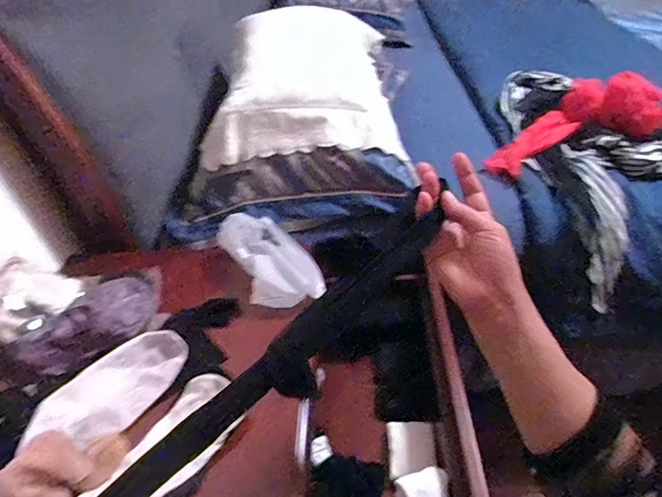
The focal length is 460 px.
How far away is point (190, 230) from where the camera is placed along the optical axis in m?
0.867

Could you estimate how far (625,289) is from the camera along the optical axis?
770 millimetres

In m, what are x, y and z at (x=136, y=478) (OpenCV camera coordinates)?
(-0.205, 0.245, 0.506)

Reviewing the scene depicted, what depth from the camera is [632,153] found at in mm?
827

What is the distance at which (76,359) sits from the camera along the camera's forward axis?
1.984ft

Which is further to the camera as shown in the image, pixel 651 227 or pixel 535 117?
pixel 535 117

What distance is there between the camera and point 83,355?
0.606 metres

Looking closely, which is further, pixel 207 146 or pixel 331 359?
pixel 207 146

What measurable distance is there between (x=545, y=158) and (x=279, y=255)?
0.560 m

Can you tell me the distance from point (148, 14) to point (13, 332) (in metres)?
0.622

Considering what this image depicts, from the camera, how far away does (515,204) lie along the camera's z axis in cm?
84.2

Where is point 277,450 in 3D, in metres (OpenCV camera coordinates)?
(-0.061, 0.237, 0.545)

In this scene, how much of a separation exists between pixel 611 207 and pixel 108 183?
2.854 ft

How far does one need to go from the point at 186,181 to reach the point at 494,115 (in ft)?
2.255

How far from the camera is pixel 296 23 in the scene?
3.790 feet

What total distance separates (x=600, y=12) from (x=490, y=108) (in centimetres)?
90.7

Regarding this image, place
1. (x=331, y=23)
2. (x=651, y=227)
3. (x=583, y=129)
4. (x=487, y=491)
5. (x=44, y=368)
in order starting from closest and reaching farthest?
(x=487, y=491) < (x=44, y=368) < (x=651, y=227) < (x=583, y=129) < (x=331, y=23)

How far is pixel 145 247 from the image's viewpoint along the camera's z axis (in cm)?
85.5

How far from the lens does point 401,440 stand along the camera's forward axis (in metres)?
0.652

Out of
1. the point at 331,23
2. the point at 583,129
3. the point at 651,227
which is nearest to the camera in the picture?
the point at 651,227

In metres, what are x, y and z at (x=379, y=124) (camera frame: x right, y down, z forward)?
(0.111, -0.279, 1.025)

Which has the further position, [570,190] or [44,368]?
[570,190]

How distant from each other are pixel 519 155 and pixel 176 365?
2.406ft
